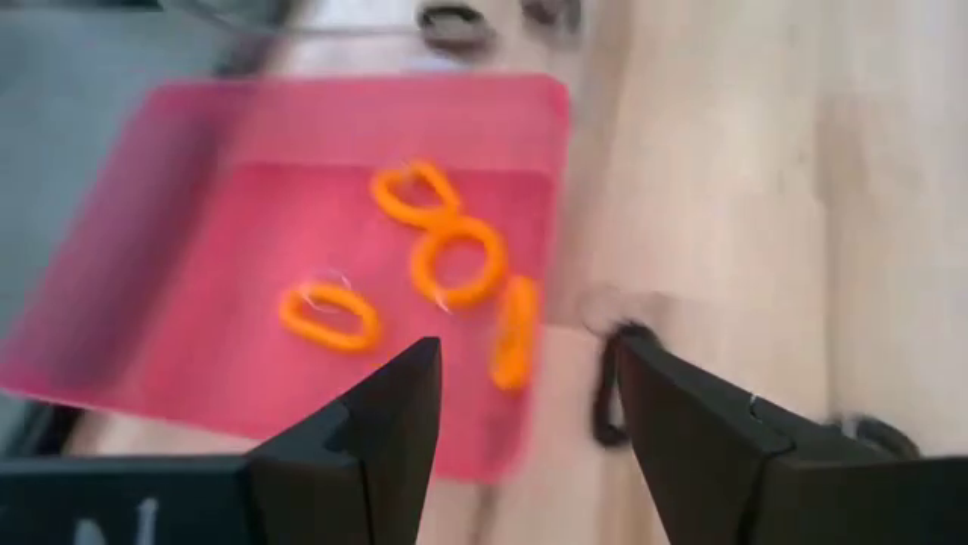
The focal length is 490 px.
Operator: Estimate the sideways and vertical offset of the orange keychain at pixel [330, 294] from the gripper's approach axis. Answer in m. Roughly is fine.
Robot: 0.10 m to the left and 0.05 m down
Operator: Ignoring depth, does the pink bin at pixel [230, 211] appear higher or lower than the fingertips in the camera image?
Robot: higher
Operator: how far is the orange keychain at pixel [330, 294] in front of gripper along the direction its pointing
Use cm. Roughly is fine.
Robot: 15 cm
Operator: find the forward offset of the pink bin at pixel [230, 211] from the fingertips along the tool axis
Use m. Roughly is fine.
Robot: 0.22 m
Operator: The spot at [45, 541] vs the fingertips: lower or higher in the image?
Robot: lower
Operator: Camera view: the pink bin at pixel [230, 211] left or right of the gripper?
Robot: left
